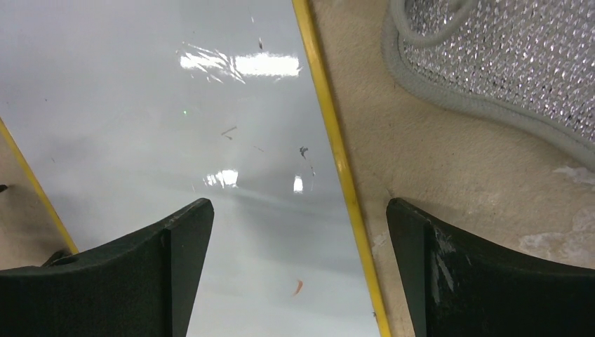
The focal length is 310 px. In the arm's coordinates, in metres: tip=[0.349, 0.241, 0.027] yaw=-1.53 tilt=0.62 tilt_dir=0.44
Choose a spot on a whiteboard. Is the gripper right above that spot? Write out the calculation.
Whiteboard: pixel (176, 126)
Spot straight below the gripper: (307, 214)
Gap right in the image ≈ -0.071 m
Gap up in the image ≈ 0.046 m
Image right, in the arm's axes = (cos(yaw), sin(yaw)) = (cos(-1.53), sin(-1.53)) = (0.041, -0.999)
Image up, in the arm's axes = (-sin(yaw), cos(yaw)) = (0.999, 0.041)
Move = gap right × image right + gap up × image up = -0.071 × (0.041, -0.999) + 0.046 × (0.999, 0.041) = (0.043, 0.073) m
Target = tip + move = (0.349, 0.241) + (0.043, 0.073) = (0.392, 0.314) m
Length of the move = √(0.043² + 0.073²) = 0.085 m
Lined up (within 0.02 m)? 0.085 ≥ 0.02, so no
